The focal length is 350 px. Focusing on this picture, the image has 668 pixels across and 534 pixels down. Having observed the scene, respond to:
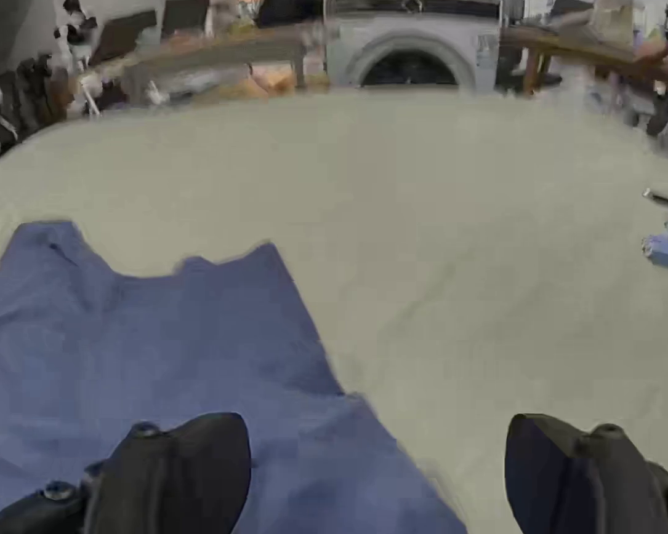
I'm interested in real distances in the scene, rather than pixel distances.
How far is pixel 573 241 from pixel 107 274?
0.474m

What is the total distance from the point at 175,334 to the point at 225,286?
0.058 meters

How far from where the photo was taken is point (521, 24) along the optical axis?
2.841ft

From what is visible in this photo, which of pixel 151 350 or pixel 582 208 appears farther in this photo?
pixel 582 208

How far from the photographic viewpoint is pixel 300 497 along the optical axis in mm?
159

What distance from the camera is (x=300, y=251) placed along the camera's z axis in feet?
1.067

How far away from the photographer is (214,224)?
1.224ft

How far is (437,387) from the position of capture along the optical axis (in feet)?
0.681

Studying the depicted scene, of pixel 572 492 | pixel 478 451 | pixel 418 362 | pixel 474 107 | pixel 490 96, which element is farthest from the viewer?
pixel 490 96

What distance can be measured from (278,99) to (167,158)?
14.52 inches

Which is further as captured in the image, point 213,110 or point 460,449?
point 213,110

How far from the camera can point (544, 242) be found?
0.992 feet

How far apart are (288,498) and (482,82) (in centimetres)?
124.4

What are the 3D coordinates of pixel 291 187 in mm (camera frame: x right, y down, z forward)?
(-53, -97, 422)

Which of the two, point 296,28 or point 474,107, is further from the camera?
point 296,28

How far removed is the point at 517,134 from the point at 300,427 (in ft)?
1.938

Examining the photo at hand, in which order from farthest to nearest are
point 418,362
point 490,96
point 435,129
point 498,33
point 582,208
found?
point 498,33, point 490,96, point 435,129, point 582,208, point 418,362

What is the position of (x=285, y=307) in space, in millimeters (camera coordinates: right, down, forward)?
(-36, 30, 260)

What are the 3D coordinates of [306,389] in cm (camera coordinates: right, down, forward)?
(-1.8, 7.5, 20.9)

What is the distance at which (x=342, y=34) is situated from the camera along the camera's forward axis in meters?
0.998

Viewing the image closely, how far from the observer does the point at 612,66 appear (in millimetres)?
783

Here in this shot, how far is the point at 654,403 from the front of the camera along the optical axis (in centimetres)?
16.1

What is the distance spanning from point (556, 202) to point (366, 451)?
0.359 m
